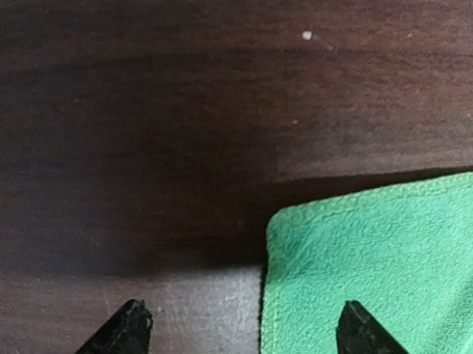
<question>Which direction and how far sideways to align the fingertips with the green towel at (452, 259)? In centimeters, please. No need to be exact. Write numbers in words.</question>
<answer>Right by nine centimetres.</answer>
<question>How far does the hand have to reach forward to get level with the green towel at (452, 259)? In centimeters, please. No need to be exact. Write numbers in words.</question>
<answer>Three centimetres.</answer>
